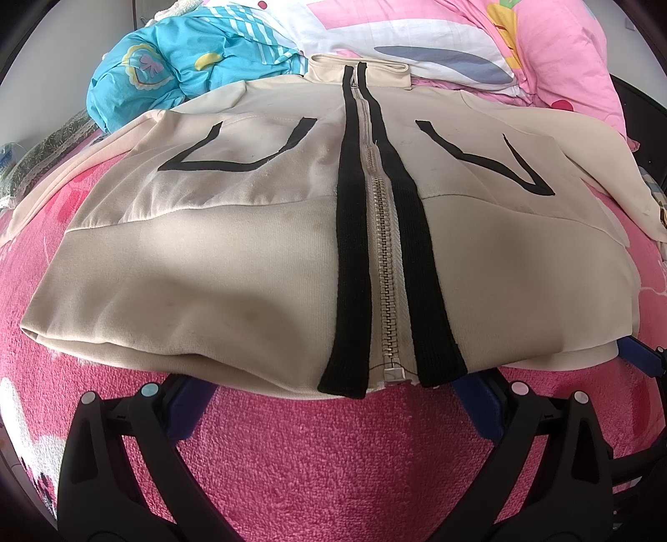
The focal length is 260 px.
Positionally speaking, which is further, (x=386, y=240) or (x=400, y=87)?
(x=400, y=87)

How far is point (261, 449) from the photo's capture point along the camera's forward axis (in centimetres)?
9.6

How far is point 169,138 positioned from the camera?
0.210 m

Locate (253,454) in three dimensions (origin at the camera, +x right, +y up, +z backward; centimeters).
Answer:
(-3.7, -8.5, -9.3)

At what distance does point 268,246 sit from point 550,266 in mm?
138

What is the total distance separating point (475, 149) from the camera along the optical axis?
7.10 inches

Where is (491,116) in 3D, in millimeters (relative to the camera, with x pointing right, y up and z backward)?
(232, 227, -273)

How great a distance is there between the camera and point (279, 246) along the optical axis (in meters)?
0.105

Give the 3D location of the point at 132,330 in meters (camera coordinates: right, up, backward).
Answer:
(-0.079, -0.023, -0.077)

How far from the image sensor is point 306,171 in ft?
0.440

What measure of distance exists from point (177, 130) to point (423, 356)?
0.313m

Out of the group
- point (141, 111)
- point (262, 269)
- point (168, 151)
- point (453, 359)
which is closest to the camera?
point (453, 359)

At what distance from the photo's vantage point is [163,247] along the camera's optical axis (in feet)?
0.361

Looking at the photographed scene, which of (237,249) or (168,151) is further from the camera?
(168,151)

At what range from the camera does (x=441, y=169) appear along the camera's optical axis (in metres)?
0.132

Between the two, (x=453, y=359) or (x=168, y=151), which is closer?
(x=453, y=359)

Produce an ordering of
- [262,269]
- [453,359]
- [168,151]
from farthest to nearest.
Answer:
[168,151] → [262,269] → [453,359]

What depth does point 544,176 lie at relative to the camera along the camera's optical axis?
175 millimetres

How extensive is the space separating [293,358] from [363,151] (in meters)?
0.143

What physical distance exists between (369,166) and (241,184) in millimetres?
75

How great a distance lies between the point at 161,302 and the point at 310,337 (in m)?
0.066

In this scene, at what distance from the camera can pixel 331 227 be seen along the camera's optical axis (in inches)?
4.23
